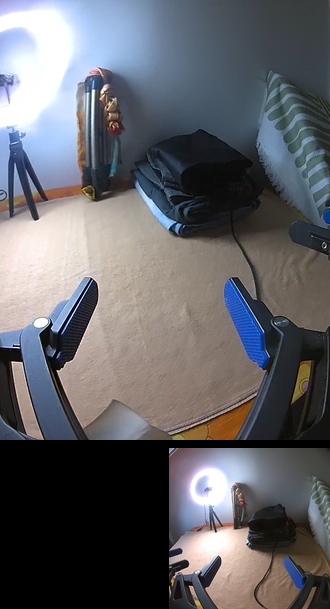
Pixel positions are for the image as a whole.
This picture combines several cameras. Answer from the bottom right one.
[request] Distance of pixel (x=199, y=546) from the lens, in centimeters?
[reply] 39.7
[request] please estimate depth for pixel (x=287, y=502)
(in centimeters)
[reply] 48.2
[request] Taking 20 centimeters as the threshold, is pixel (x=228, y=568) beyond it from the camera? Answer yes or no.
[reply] yes
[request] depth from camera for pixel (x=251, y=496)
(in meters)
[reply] 0.515
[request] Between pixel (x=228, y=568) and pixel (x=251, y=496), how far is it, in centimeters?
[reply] 47.1
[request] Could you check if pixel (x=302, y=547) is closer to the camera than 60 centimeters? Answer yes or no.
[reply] yes
